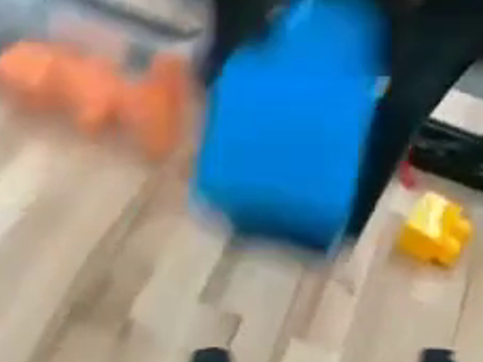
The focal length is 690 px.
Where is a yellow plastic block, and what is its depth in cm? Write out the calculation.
Pixel: (437, 231)
Edges: (410, 218), (463, 244)
Apparent span = sqrt((463 - 410)^2 + (244 - 218)^2) = 59 px
True span ≈ 5.8 cm
Distance = focal length * true span / apparent span = 690 * 5.8 / 59 = 67.8 cm
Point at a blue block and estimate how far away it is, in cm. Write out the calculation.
Pixel: (291, 94)
Edges: (211, 97), (369, 127)
Apparent span = sqrt((369 - 211)^2 + (127 - 97)^2) = 161 px
True span ≈ 3.5 cm
Distance = focal length * true span / apparent span = 690 * 3.5 / 161 = 15.0 cm
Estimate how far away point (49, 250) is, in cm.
59.3
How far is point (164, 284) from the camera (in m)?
0.592
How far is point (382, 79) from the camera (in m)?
0.159
